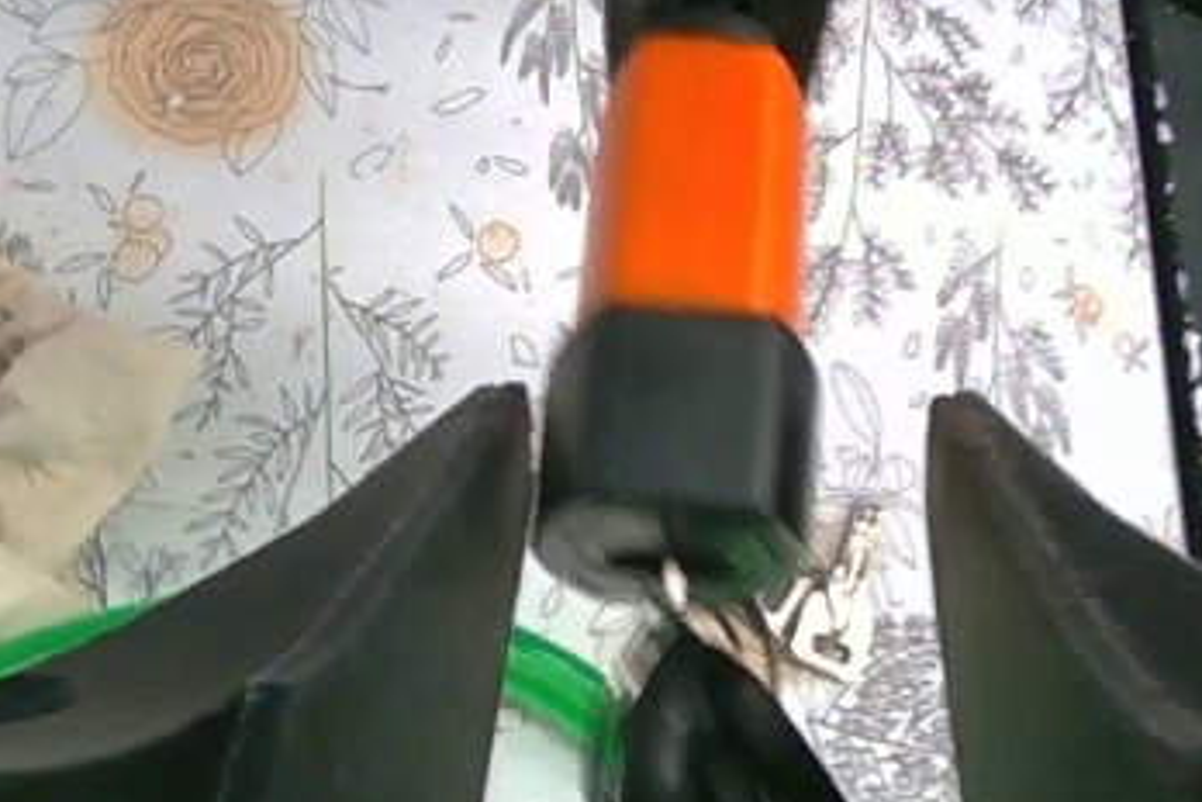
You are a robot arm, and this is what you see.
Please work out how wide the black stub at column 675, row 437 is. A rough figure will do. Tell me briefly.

Best guess: 20 millimetres.

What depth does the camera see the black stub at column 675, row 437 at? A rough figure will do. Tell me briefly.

Roughly 111 millimetres from the viewpoint.

